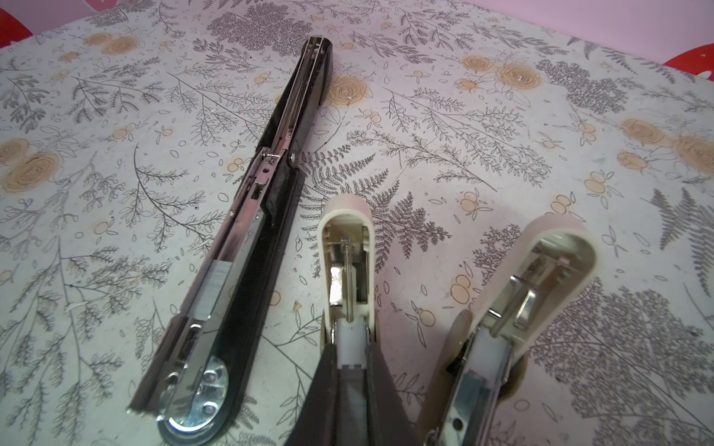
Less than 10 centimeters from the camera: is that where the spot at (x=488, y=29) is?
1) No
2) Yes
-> 1
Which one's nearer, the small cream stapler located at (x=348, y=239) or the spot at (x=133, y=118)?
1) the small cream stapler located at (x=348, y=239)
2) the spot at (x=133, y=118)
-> 1
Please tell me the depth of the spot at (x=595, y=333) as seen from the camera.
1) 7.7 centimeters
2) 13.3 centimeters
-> 2
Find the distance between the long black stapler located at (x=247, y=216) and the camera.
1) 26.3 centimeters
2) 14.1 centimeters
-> 2
